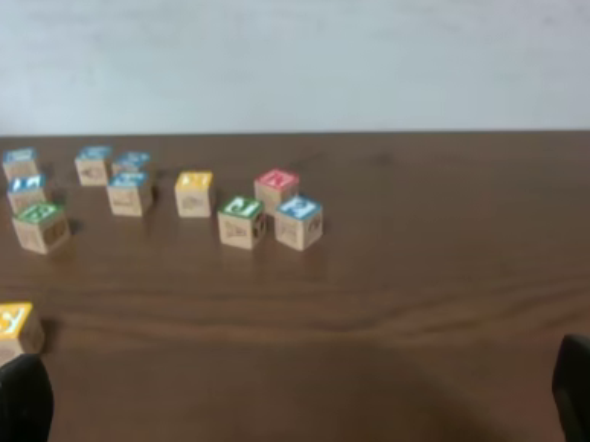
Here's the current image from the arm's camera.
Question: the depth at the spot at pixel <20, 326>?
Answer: 29.6 centimeters

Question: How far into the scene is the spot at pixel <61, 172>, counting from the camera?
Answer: 53.3 centimeters

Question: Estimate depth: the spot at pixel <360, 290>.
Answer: 36.8 centimeters

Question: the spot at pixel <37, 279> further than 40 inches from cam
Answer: no

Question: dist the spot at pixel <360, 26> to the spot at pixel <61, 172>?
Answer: 36.9 centimeters

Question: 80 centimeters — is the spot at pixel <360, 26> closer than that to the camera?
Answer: yes

